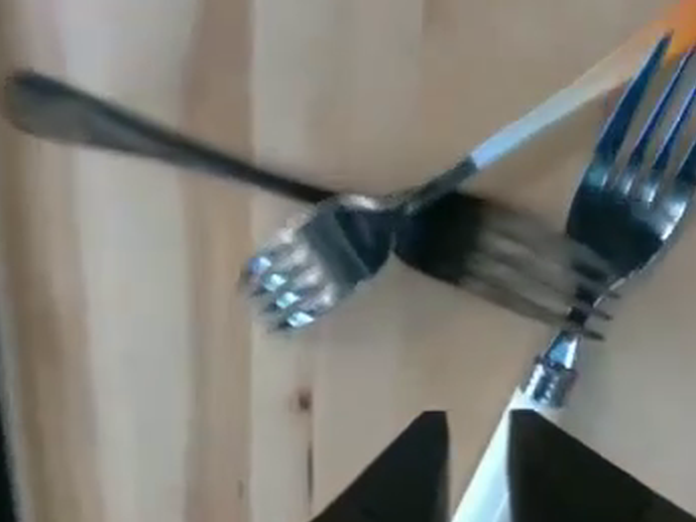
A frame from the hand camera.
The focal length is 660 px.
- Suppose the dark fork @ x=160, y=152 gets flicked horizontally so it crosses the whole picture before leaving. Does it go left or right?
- right
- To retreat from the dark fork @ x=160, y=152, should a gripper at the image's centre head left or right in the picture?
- right
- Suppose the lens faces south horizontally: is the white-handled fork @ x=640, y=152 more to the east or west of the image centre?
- west
